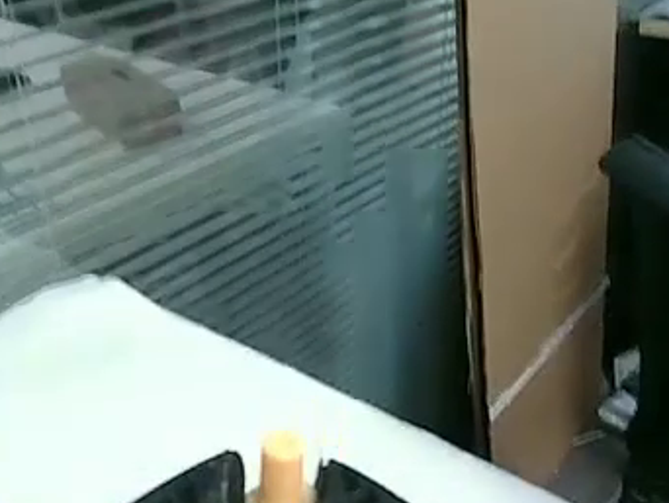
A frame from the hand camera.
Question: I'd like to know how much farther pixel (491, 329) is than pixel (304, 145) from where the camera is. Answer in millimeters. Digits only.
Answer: 210

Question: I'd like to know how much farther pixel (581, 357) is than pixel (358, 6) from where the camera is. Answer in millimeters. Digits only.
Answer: 533

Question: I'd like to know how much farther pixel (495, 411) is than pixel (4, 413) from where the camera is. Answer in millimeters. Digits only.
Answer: 729

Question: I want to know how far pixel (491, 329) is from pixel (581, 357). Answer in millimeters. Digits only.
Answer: 414

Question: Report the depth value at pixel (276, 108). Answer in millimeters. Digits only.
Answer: 1045

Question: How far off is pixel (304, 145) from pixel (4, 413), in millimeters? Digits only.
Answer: 547

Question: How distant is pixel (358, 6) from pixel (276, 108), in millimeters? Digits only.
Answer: 176

